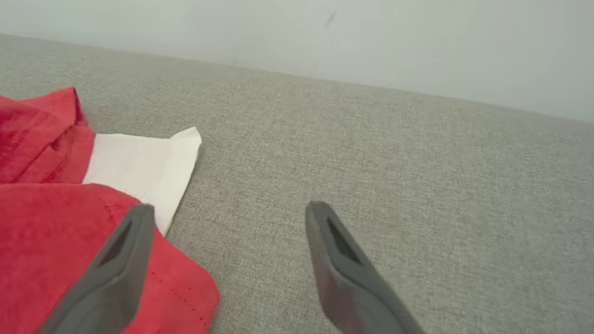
In this photo, of the white panel at (143, 168) and the spot at (39, 272), the more distant one is the white panel at (143, 168).
Comparing the spot at (298, 272) with the spot at (458, 0), the object at greater depth is the spot at (458, 0).
The offset in depth of the spot at (409, 59) relative to the spot at (319, 228) is 35.0 centimetres.
From the lens, the spot at (470, 269) is about 17.8 centimetres away.
The depth of the spot at (516, 239) is 19.4 centimetres.
Measured point to point, the white panel at (143, 168) and the spot at (298, 272) are 11.0 centimetres apart.
